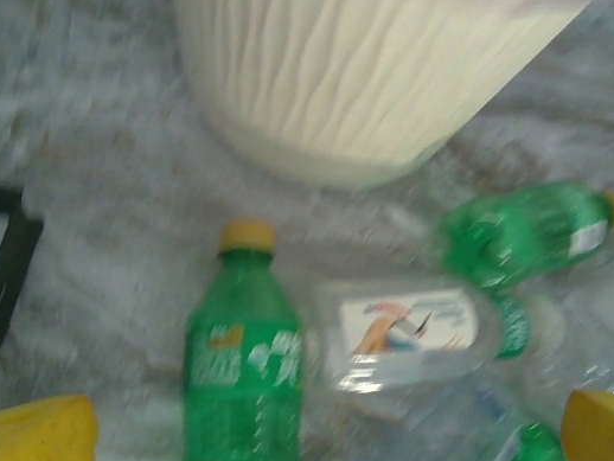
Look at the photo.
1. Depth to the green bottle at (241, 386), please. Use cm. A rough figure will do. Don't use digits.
twenty-one centimetres
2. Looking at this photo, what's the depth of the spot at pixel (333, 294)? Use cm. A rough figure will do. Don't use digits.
twenty-four centimetres
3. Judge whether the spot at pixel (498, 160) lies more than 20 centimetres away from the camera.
yes
